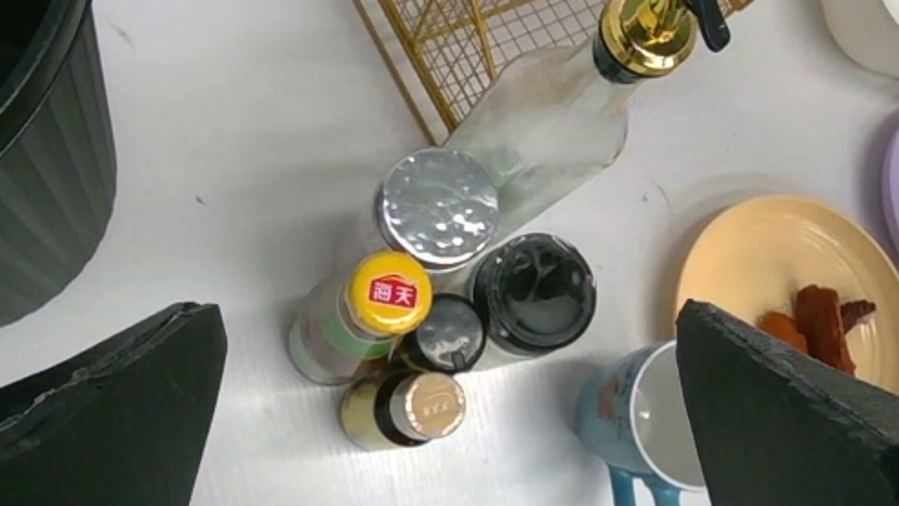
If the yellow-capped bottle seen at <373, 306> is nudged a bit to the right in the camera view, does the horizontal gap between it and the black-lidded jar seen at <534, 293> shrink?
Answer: yes
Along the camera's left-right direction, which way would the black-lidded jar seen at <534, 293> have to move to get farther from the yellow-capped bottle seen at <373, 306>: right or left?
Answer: right
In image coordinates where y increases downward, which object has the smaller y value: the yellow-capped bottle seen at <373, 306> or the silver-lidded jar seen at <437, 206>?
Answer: the silver-lidded jar
